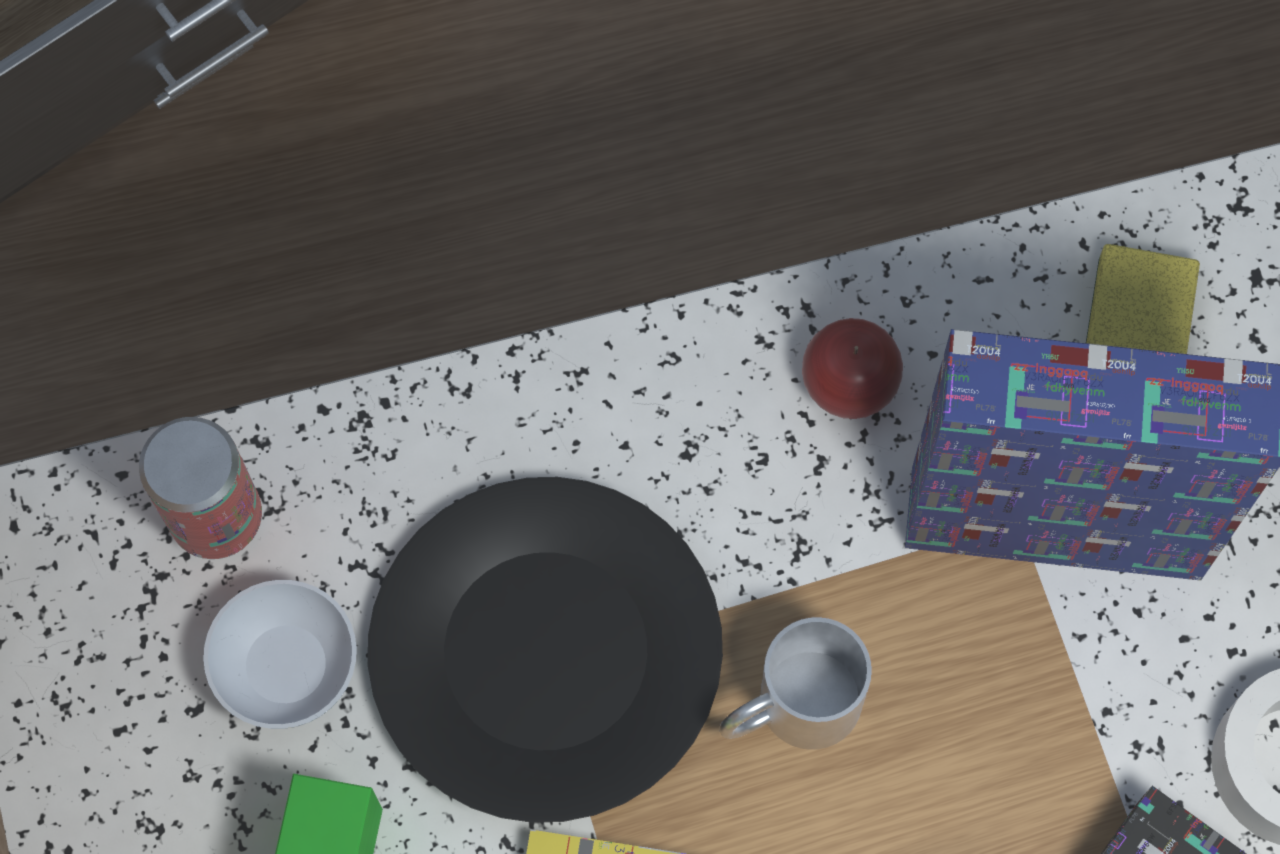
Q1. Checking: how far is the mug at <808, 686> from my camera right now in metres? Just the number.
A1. 1.91

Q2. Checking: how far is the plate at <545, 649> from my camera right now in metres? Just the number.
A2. 1.92

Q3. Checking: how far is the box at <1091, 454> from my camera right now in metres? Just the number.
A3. 1.71

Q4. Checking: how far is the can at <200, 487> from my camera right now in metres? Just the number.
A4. 1.83

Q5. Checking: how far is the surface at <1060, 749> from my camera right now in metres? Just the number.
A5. 1.90

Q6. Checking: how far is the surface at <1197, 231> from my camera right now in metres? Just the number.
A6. 2.02

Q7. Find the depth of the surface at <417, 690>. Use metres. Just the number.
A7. 1.90

